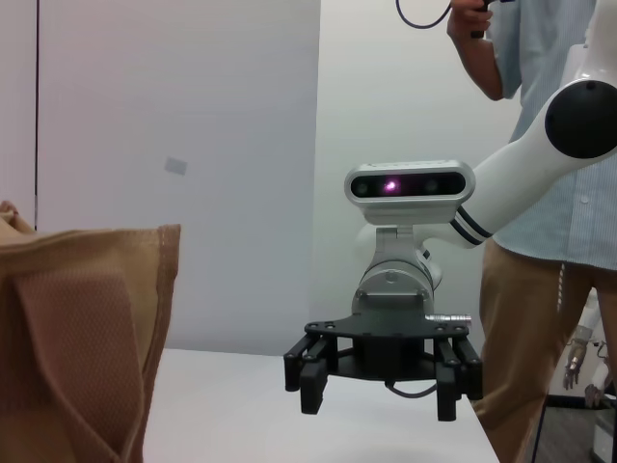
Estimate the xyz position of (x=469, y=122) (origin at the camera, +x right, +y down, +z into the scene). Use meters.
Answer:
(0.561, -0.375, 1.973)

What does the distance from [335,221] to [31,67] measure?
131.1 cm

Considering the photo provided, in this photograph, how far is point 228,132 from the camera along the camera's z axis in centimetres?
82.8

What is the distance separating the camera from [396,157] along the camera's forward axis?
6.568 ft

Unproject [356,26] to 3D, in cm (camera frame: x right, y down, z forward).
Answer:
(17.9, -68.6, 195.3)

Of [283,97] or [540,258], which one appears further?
[540,258]

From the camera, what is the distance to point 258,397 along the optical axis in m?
0.677

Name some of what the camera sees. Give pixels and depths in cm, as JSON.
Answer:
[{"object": "person", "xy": [549, 241], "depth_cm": 95.8}]

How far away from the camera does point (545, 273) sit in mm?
988

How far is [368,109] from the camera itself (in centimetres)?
197.8

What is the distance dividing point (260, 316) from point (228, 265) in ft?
0.291

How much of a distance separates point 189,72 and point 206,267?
27.6cm

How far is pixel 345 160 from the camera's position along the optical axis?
2.003 m

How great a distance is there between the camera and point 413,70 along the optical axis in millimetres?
1959

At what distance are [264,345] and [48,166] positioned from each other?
40.3 cm

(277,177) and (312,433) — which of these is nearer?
(312,433)

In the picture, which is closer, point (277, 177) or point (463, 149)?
point (277, 177)

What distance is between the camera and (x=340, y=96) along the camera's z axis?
6.492 ft
